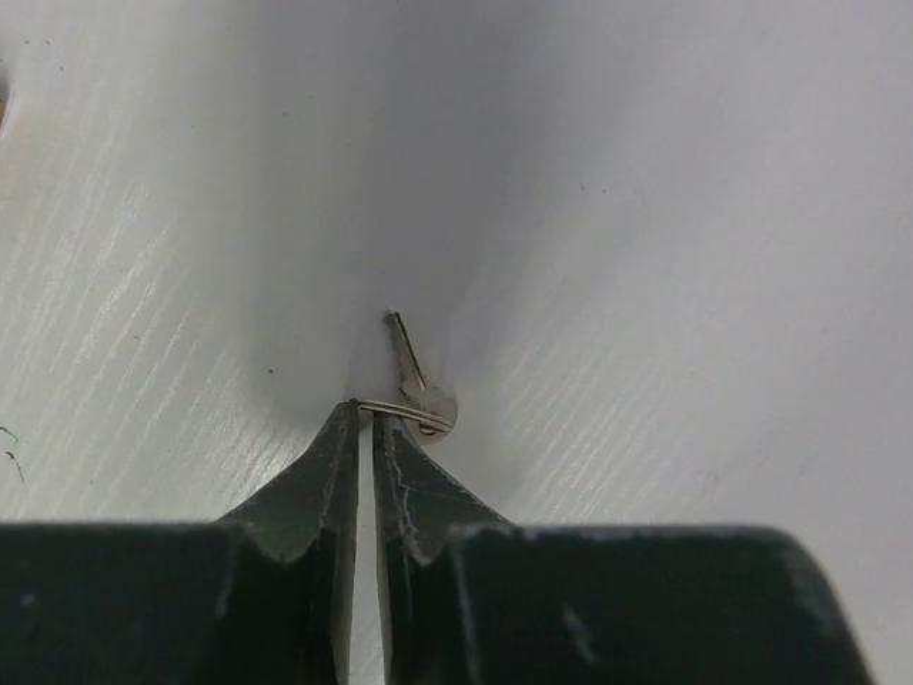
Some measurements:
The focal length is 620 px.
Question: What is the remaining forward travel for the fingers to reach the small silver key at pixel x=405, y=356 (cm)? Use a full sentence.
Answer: Measured along the approach axis, the fingertips are short of the small silver key at pixel x=405, y=356 by 1.1 centimetres.

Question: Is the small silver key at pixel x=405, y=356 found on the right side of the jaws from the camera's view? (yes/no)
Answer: yes

